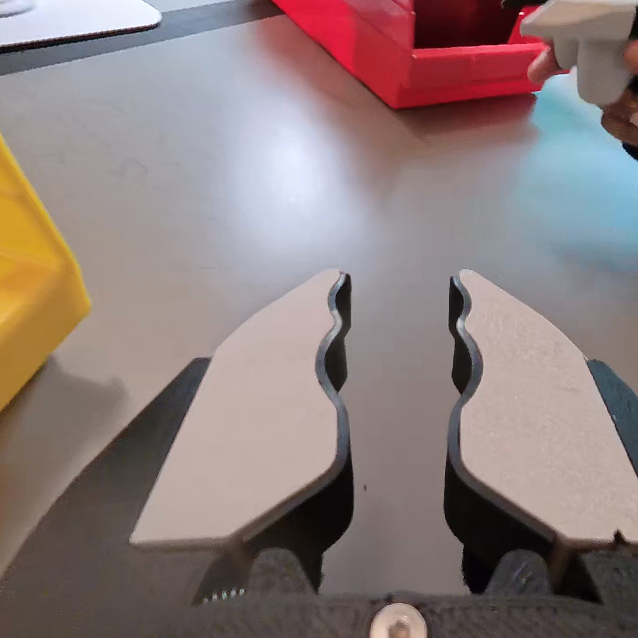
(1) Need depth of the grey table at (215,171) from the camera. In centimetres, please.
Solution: 31.1
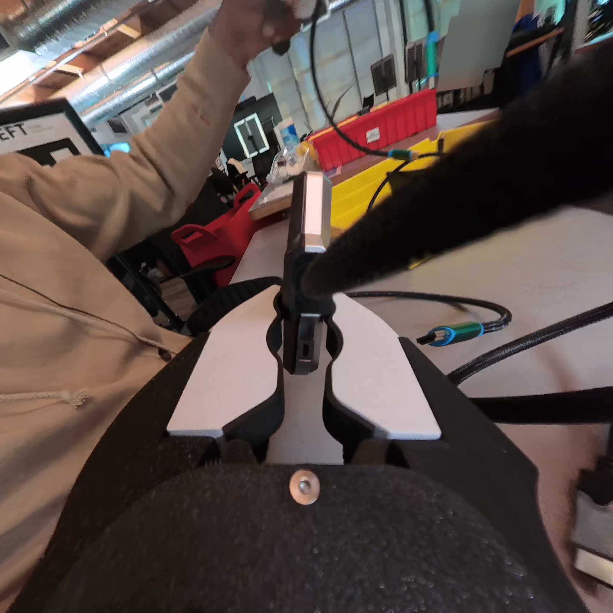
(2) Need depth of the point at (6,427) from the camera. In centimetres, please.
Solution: 21.7
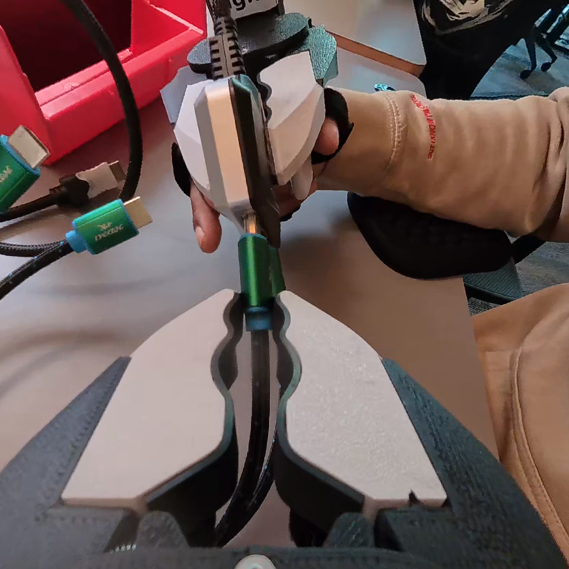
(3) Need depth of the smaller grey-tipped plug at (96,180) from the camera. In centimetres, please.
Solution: 28.2
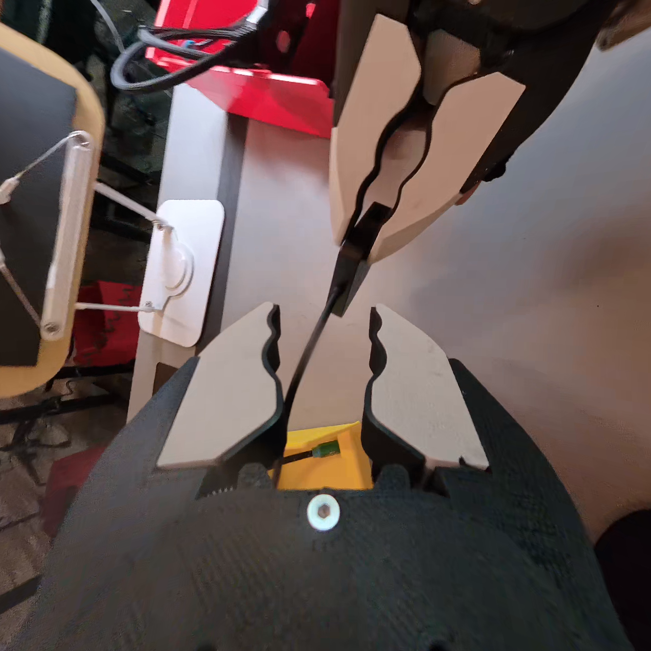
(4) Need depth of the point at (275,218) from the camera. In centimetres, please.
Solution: 36.1
